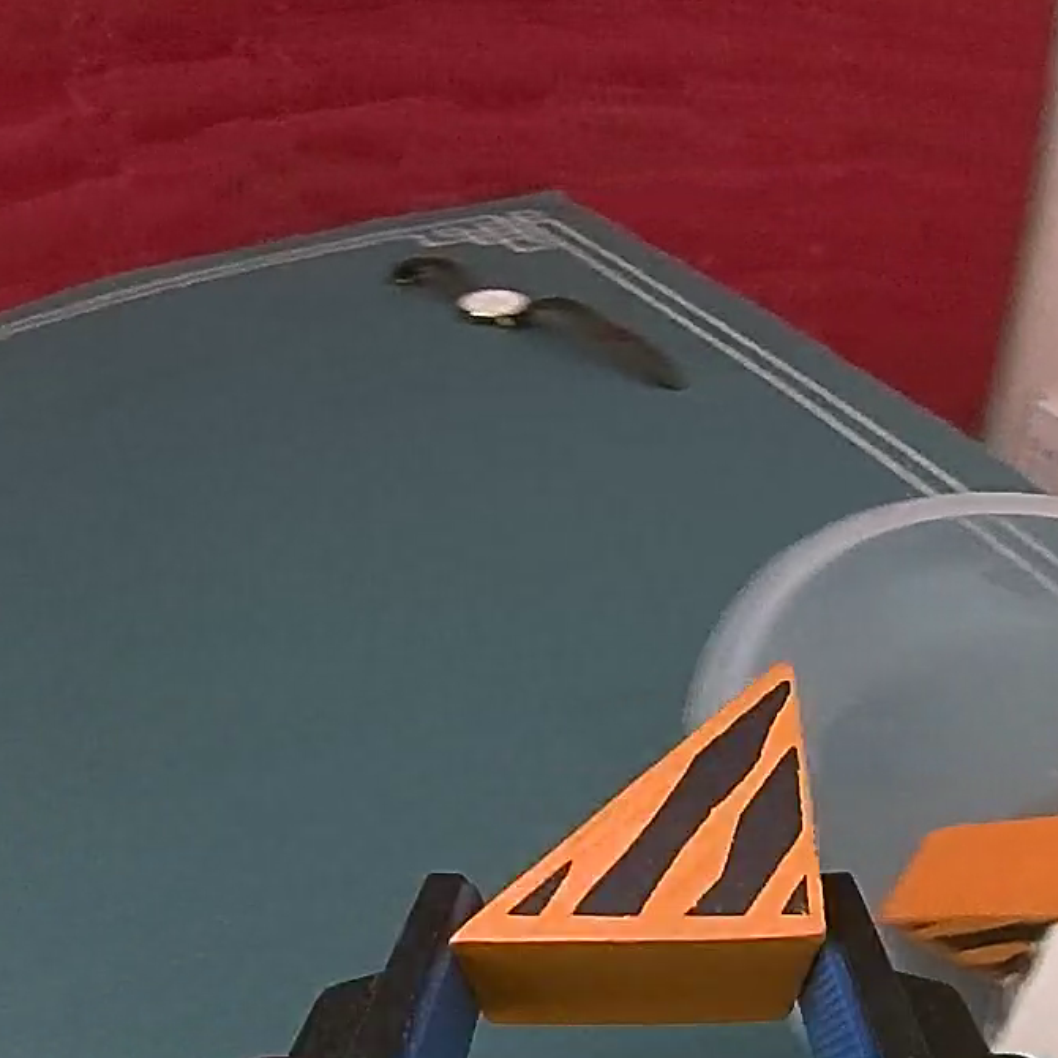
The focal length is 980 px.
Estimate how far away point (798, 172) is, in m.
0.667
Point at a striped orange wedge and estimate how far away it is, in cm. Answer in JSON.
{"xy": [660, 911], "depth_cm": 10.1}
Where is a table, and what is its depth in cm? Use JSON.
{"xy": [139, 643], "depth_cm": 25.9}
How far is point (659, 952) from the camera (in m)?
0.098
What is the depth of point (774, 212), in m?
0.680
